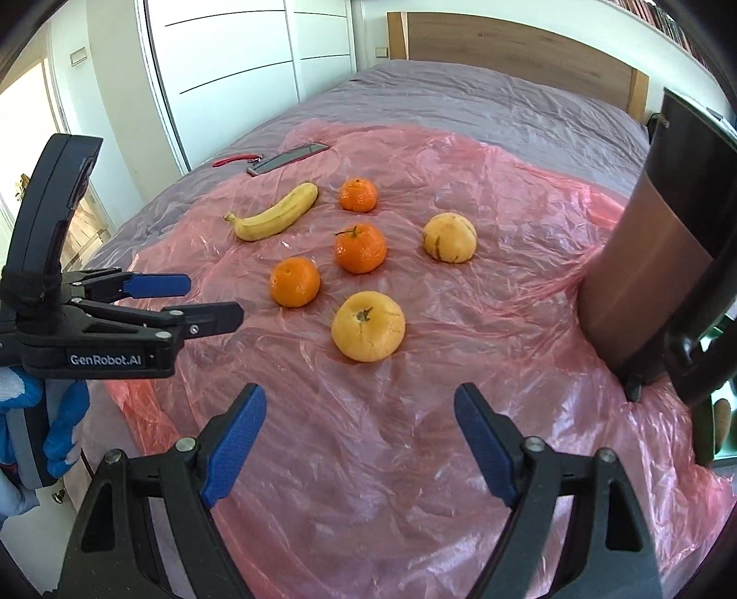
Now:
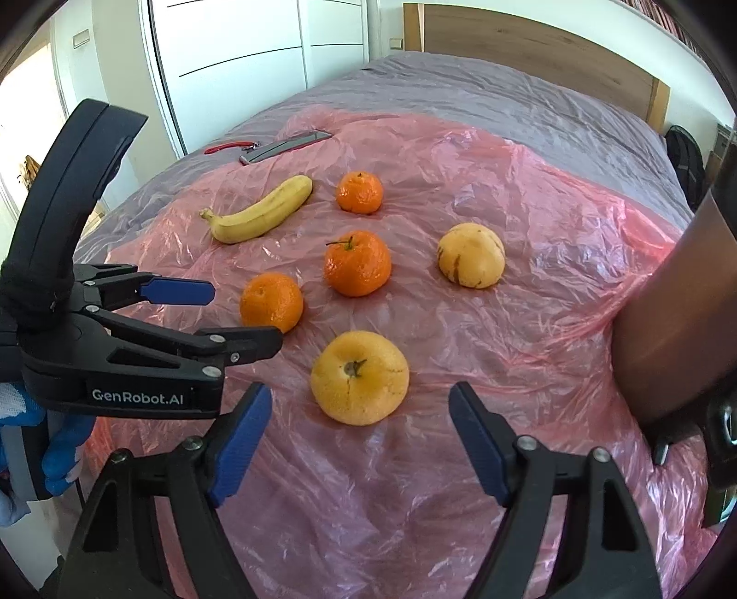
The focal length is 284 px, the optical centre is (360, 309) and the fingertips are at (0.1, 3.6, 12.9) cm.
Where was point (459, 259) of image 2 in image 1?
[439, 240]
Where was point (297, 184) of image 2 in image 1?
[305, 190]
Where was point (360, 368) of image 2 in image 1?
[369, 313]
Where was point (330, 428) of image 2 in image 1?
[348, 364]
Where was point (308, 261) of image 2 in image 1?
[321, 249]
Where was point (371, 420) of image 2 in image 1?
[379, 355]
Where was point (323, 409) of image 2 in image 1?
[342, 350]
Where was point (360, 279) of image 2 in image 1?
[364, 258]
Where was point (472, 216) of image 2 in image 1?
[450, 209]
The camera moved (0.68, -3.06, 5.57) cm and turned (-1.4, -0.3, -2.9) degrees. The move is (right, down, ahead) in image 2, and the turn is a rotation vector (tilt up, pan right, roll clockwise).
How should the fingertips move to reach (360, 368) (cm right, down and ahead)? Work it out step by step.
In image 1: (369, 313)
Lens distortion: small
Without the rotation = (369, 313) rotated by (1.4, 0.3, 2.9) degrees = (370, 307)
Shift in y = 307 - 368 = -61 px
Pixels from centre = 307 - 309 = -2 px
Depth = (focal length * move down - pixels from centre * move ahead) / shift = (284 * (-3.06) - (-2) * 5.57) / (-61) = (-869.04 - (-11.14)) / (-61) = -857.9 / (-61) = 14.1 cm
Right of the camera = (x - centre x) * depth / focal length = (360 - 360) * 14.1 / 284 = 0.0 cm
Down from the camera = (y - centre y) * depth / focal length = (368 - 309) * 14.1 / 284 = 2.9 cm
Offset = (right, down, depth) - fingertips = (0.0, 2.9, 14.1) - (0.1, 3.6, 12.9) = (-0.1, -0.7, 1.2) cm
Between the fingers? maybe
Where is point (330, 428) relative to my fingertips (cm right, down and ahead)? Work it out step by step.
In image 1: (348, 364)
Lens distortion: too large to triangulate
Estimated depth ~ 14.8 cm
Right of the camera ~ -1.6 cm
Down from the camera ~ 6.6 cm
Offset = (right, down, depth) - fingertips = (-1.6, 6.6, 14.8) - (0.1, 3.6, 12.9) = (-1.7, 3.0, 1.9) cm
Between the fingers? no
